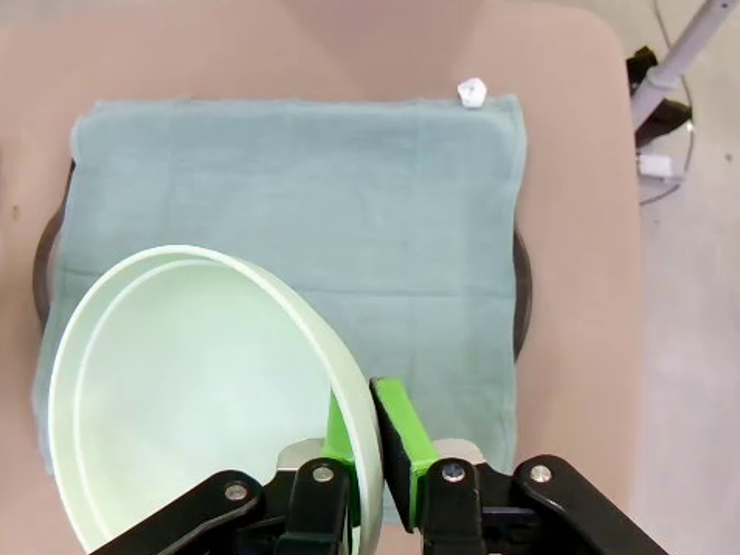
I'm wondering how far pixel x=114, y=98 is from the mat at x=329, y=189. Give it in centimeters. The distance is about 24.8 centimeters.
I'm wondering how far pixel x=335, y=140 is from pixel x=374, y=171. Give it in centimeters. The distance is about 4.2 centimeters.
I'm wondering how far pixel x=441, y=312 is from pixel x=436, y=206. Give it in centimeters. The distance is about 8.6 centimeters.
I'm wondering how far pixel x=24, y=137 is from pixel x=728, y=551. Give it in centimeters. The distance is about 172.5 centimeters.
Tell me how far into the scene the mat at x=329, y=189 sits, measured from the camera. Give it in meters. It's 0.460 meters away.
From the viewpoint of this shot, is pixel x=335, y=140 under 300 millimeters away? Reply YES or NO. NO
